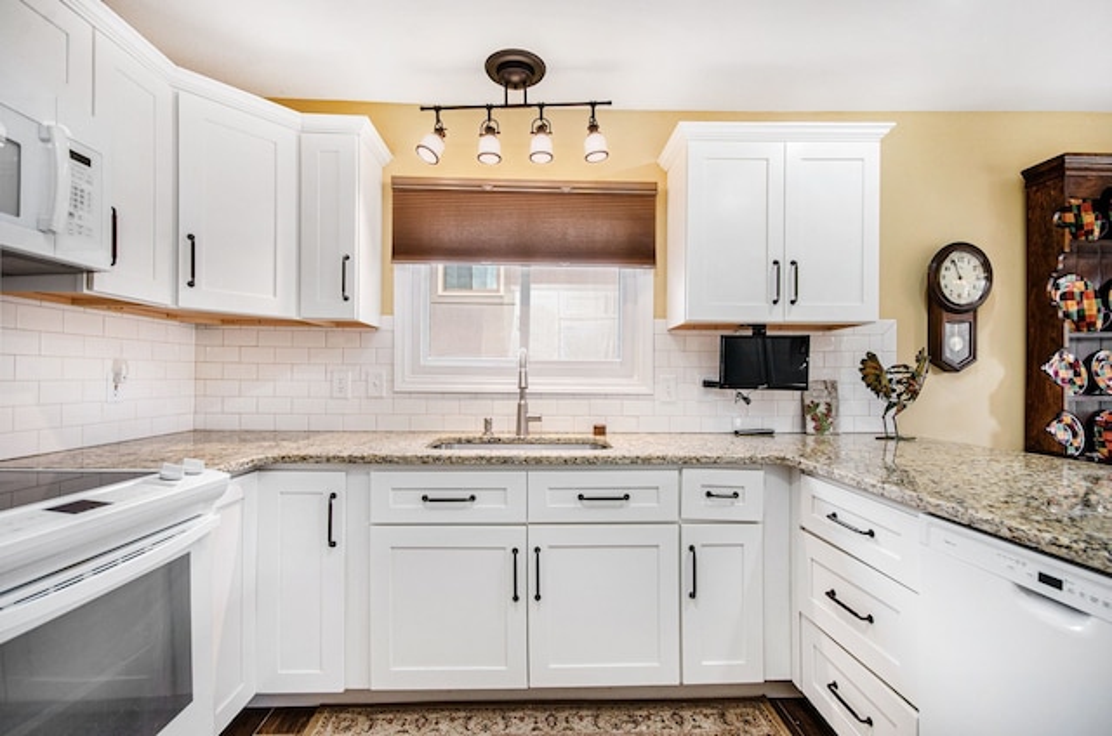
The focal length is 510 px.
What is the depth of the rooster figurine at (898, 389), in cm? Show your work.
Edges: (877, 355), (877, 438)
Physical size ~ 35.6 cm
Apparent size = 438 - 355 = 83 px
Distance = focal length * physical size / apparent size = 510 * 35.6 / 83 = 218.7 cm
